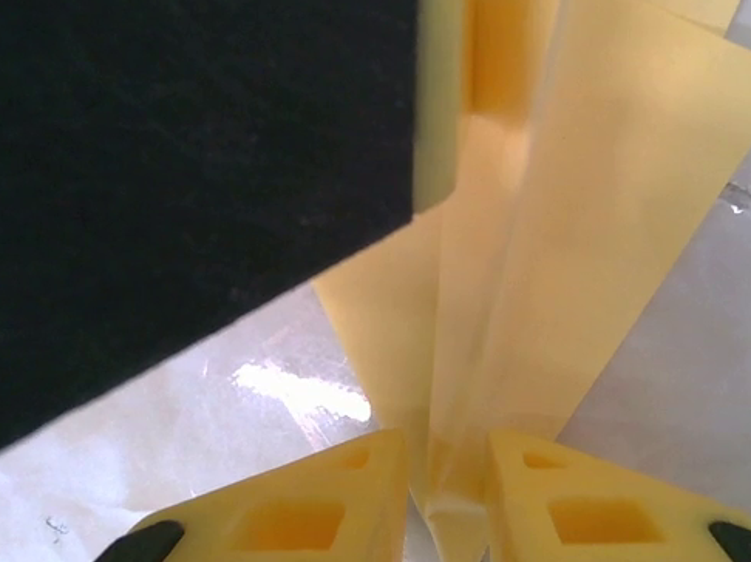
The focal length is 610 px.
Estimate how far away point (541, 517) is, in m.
0.064
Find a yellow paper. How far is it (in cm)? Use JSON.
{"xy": [654, 107], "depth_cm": 8.5}
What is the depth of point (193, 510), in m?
0.066
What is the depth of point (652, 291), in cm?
8.8
